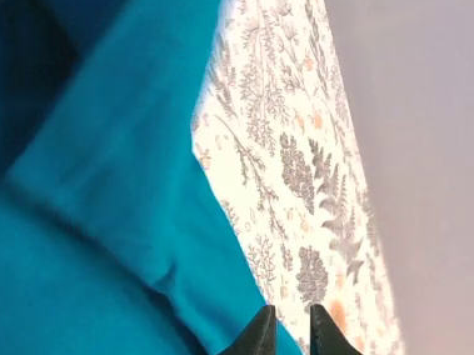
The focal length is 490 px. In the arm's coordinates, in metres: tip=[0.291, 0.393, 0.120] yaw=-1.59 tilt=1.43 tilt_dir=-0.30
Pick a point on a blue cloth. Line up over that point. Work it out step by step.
Blue cloth: at (18, 303)
Spot straight below the gripper: (65, 344)
Error right in the picture ≈ -0.023 m
Error up in the picture ≈ 0.011 m
Picture right, in the arm's axes = (cos(yaw), sin(yaw)) = (cos(-1.59), sin(-1.59)) = (-0.019, -1.000)
Picture up, in the arm's axes = (-sin(yaw), cos(yaw)) = (1.000, -0.019)
Move = error right × picture right + error up × picture up = -0.023 × (-0.019, -1.000) + 0.011 × (1.000, -0.019) = (0.011, 0.023) m
New position = tip + move = (0.291, 0.393) + (0.011, 0.023) = (0.302, 0.416) m
Distance to move = √(0.011² + 0.023²) = 0.025 m
Lined up already (within 0.02 m)? 0.025 ≥ 0.02, so no
